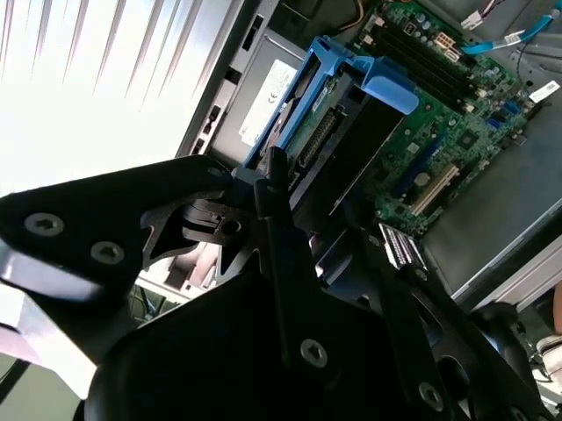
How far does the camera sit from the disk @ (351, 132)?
Maybe 12.5 cm.
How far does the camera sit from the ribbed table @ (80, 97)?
Maybe 46.5 cm.
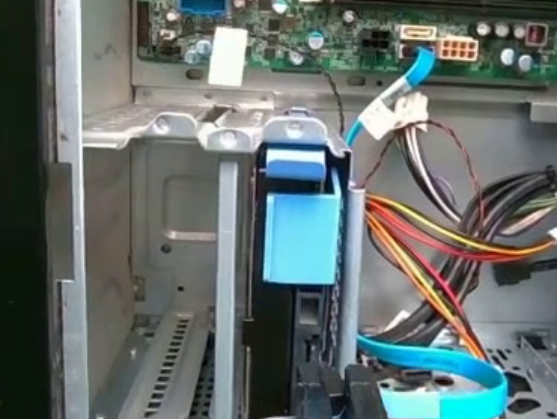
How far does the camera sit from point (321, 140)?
Maybe 16.2 cm.
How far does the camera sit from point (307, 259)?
Maybe 17.2 cm.
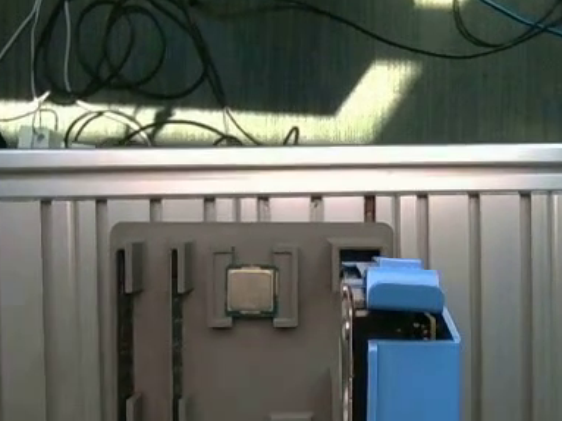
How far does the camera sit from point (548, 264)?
Maybe 42.4 cm.
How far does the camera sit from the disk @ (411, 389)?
Maybe 11.3 cm.
